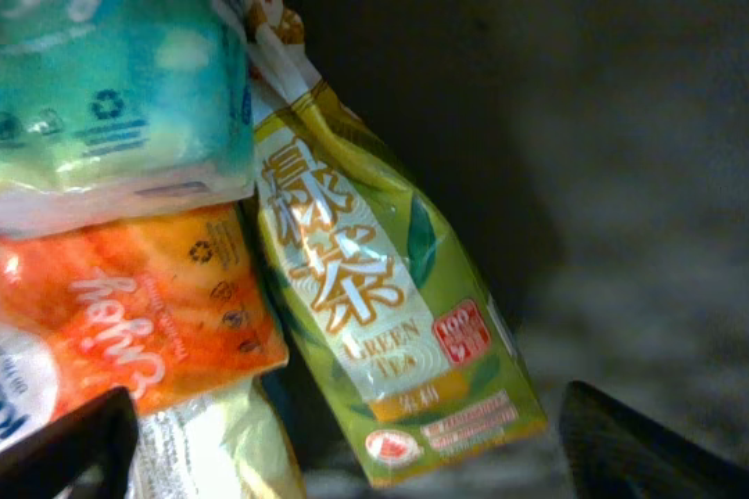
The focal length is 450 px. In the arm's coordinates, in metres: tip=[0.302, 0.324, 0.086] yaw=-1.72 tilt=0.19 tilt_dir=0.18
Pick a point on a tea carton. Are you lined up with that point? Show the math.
Tea carton: pixel (384, 319)
Spot straight below the gripper: (354, 357)
Offset right in the picture ≈ 0.007 m
Offset up in the picture ≈ 0.010 m
Picture right, in the arm's axes = (cos(yaw), sin(yaw)) = (cos(-1.72), sin(-1.72)) = (-0.149, -0.989)
Picture up, in the arm's axes = (-sin(yaw), cos(yaw)) = (0.989, -0.149)
Move = offset right × picture right + offset up × picture up = 0.007 × (-0.149, -0.989) + 0.010 × (0.989, -0.149) = (0.009, -0.008) m
Target = tip + move = (0.302, 0.324) + (0.009, -0.008) = (0.311, 0.316) m
Distance to move = √(0.009² + (-0.008)²) = 0.012 m
Lined up (within 0.02 m)? 0.012 < 0.02, so yes
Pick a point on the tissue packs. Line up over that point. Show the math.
Tissue packs: pixel (88, 326)
Spot straight below the gripper: (354, 357)
Offset right in the picture ≈ -0.070 m
Offset up in the picture ≈ 0.007 m
Picture right, in the arm's axes = (cos(yaw), sin(yaw)) = (cos(-1.72), sin(-1.72)) = (-0.149, -0.989)
Picture up, in the arm's axes = (-sin(yaw), cos(yaw)) = (0.989, -0.149)
Move = offset right × picture right + offset up × picture up = -0.070 × (-0.149, -0.989) + 0.007 × (0.989, -0.149) = (0.017, 0.068) m
Target = tip + move = (0.302, 0.324) + (0.017, 0.068) = (0.319, 0.392) m
Distance to move = √(0.017² + 0.068²) = 0.070 m
Lined up before moving (within 0.02 m)? 0.070 ≥ 0.02, so no
